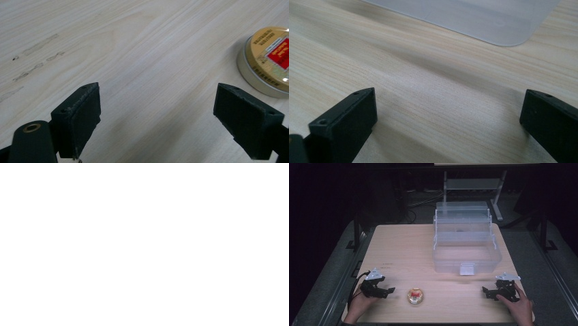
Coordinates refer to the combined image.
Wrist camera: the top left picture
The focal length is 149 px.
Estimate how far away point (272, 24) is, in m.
0.183
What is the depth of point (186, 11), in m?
0.190
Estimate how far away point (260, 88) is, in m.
0.138
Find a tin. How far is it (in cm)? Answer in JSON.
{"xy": [264, 62], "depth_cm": 13.0}
